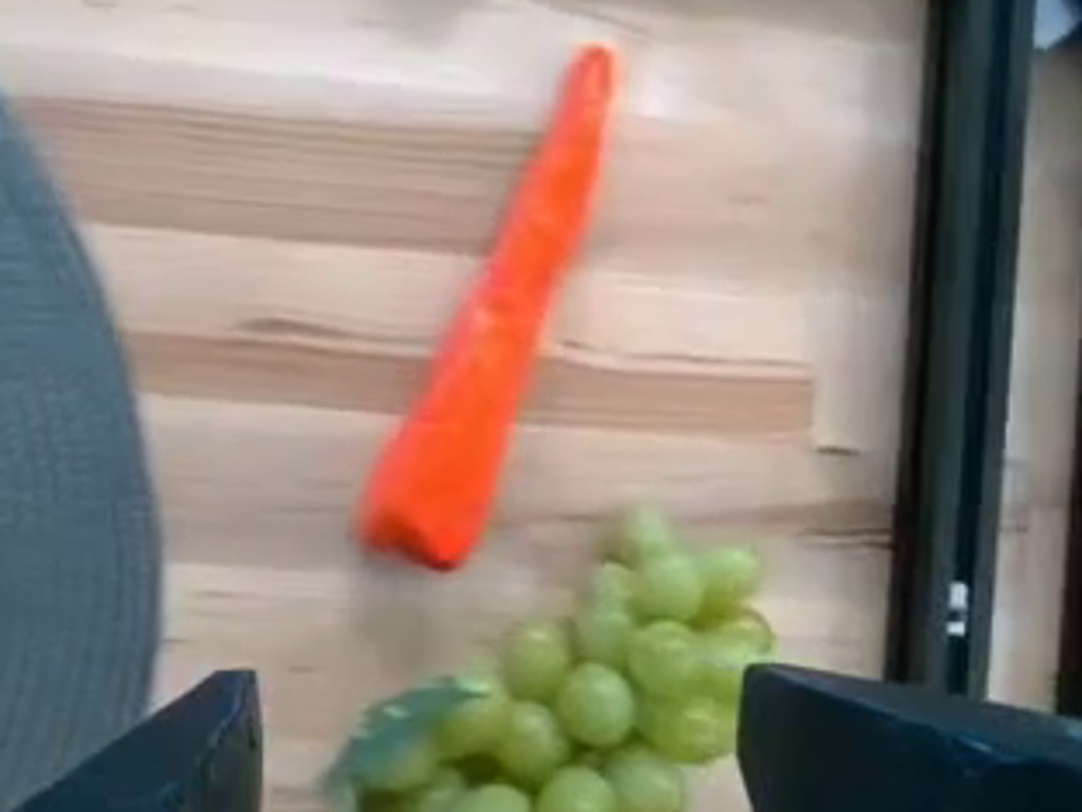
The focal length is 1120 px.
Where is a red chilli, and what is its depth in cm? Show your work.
Location: (489, 309)
Edges: (407, 557), (582, 51)
Span in pixels = √((582 - 407)² + (557 - 51)²) = 535 px
Physical span ≈ 15.1 cm
Distance = focal length × physical span / span in pixels = 1120 × 15.1 / 535 = 31.6 cm
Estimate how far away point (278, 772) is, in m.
0.307
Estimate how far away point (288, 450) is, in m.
0.306
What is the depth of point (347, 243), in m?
0.307
